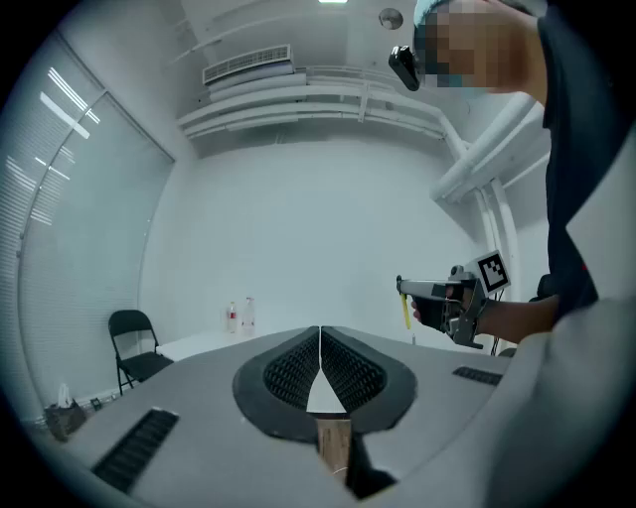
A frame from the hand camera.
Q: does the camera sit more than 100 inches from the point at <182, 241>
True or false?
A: false
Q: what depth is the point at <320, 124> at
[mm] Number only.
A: 1539
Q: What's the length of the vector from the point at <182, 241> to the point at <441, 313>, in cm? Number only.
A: 195.6
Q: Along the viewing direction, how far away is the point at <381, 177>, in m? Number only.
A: 1.327
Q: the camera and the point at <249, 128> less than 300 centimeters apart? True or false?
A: true
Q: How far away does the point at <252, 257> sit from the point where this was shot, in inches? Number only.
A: 46.5
